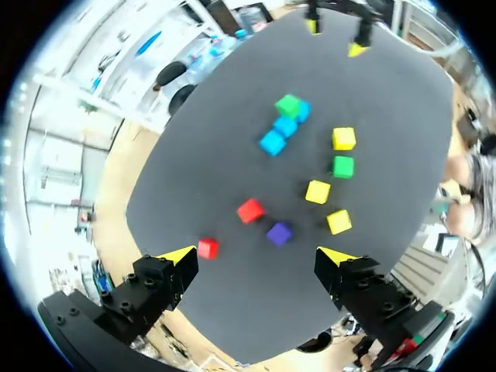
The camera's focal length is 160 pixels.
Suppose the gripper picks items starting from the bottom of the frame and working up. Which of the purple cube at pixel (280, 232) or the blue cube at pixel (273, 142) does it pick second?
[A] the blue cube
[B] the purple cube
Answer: A
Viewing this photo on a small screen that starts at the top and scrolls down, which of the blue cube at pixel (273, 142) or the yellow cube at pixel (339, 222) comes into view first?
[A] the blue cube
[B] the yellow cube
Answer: A
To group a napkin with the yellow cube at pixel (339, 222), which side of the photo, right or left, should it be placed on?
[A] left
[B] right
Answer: B
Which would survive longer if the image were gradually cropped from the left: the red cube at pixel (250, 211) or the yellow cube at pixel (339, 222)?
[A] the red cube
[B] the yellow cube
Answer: B
